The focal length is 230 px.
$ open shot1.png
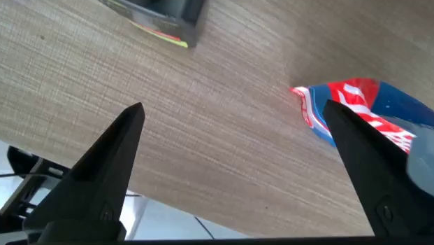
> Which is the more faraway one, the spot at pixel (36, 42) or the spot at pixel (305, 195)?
The spot at pixel (305, 195)
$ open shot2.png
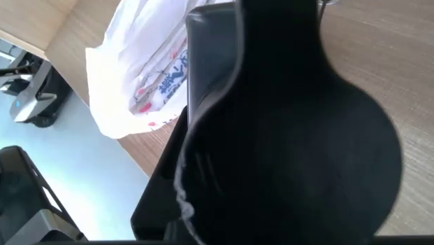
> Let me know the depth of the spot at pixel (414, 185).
24.5 cm
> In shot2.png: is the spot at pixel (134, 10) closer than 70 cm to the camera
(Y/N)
Y
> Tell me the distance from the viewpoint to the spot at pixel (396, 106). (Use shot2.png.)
27.2 cm
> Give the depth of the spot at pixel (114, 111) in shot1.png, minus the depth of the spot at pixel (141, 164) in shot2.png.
-16.5 cm
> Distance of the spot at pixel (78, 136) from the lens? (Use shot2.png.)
145.5 cm
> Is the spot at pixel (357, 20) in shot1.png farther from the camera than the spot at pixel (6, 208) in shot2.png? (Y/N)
N
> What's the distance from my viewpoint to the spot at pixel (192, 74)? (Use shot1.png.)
22.0 cm
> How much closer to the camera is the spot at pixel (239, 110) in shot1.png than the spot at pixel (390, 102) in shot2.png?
4.3 cm
